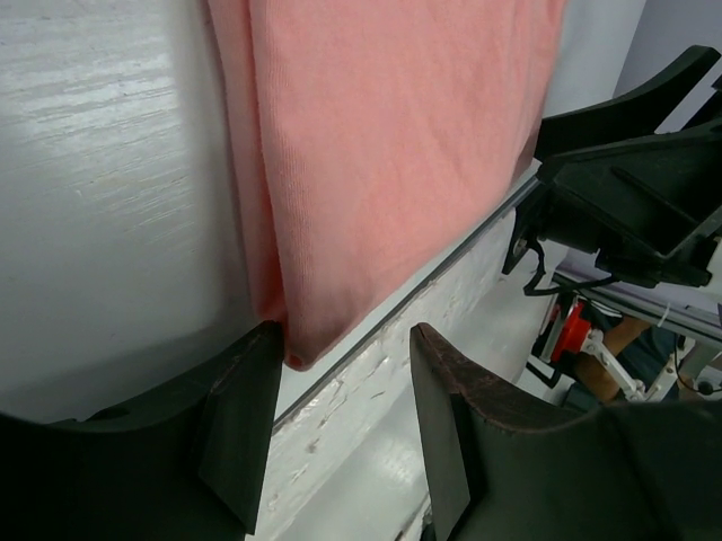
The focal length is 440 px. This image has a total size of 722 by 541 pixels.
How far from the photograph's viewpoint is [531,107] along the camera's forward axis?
0.739 ft

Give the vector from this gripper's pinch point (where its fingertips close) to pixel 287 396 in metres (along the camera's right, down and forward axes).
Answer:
(-0.028, 0.035, 0.041)

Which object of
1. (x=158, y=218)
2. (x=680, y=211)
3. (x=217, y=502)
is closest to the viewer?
(x=217, y=502)

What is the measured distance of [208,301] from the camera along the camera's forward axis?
12.9cm

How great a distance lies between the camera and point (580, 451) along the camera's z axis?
1.53 inches

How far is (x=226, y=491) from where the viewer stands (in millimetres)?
86

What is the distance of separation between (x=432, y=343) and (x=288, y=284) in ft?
0.15

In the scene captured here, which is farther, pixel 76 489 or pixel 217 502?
pixel 217 502

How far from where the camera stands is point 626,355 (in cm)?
139.5

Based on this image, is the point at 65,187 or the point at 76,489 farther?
the point at 65,187

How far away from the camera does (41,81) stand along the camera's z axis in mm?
76

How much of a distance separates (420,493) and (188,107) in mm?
567

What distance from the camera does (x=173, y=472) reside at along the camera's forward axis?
0.206 ft

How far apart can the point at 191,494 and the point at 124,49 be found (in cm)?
8.2

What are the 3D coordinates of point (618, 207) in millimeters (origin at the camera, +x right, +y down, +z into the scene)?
(133, -36, 228)

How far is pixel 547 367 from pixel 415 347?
1.94 m

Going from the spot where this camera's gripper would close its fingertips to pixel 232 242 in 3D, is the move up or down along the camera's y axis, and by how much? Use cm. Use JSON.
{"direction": "up", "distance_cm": 2.6}

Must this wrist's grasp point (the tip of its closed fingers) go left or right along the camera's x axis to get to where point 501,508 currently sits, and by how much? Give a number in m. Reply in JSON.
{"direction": "right", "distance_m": 0.025}

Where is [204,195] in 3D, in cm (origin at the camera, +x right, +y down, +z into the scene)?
(-4.1, -2.1, 11.4)

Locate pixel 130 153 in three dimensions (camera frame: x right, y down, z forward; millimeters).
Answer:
(-50, -26, 94)

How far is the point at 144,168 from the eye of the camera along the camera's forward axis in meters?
0.10

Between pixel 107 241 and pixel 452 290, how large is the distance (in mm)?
253

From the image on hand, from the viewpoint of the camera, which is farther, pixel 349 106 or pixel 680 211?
pixel 680 211

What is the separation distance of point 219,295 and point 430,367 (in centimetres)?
6.8

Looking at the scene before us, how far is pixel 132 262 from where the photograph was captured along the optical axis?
104 millimetres

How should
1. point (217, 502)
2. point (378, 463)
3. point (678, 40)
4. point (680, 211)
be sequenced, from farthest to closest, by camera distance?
point (678, 40), point (378, 463), point (680, 211), point (217, 502)

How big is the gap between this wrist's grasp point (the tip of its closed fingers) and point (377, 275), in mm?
21
